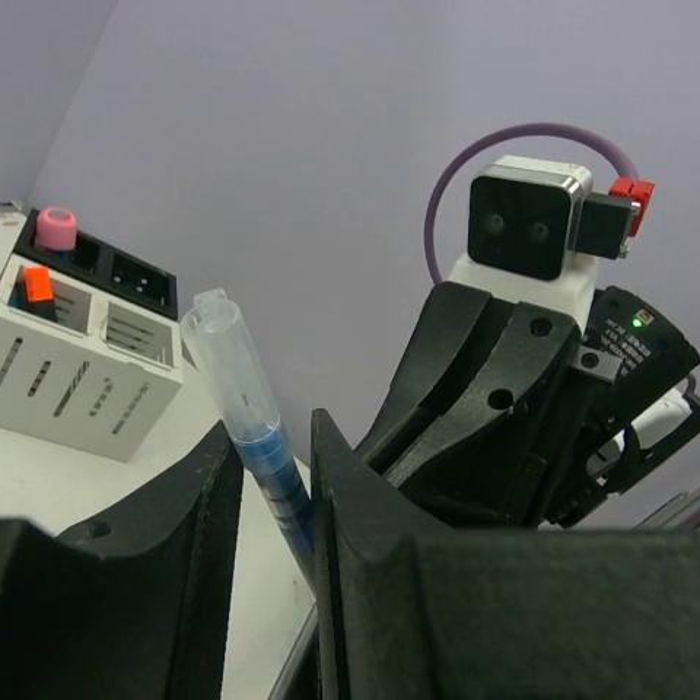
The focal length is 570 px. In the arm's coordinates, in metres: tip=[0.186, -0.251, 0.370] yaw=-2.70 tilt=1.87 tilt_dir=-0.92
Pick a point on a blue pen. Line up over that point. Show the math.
Blue pen: pixel (241, 384)
Spot straight below the gripper: below the image
Gap right in the image ~ -0.023 m
Gap up in the image ~ -0.027 m (measured parallel to the ground, though from here the point appears above the landing spot)
Image right, in the arm's axes = (cos(yaw), sin(yaw)) = (cos(-2.70), sin(-2.70)) = (-0.904, -0.427)
Image up, in the arm's axes = (-sin(yaw), cos(yaw)) = (0.427, -0.904)
Move = gap right * image right + gap up * image up = -0.023 * (-0.904, -0.427) + (-0.027) * (0.427, -0.904) = (0.009, 0.034) m
New position = tip + move = (0.186, -0.251) + (0.009, 0.034) = (0.195, -0.217) m
Distance to move = sqrt(0.009**2 + 0.034**2) = 0.035 m
Already lined up (within 0.02 m)? 0.035 >= 0.02, so no
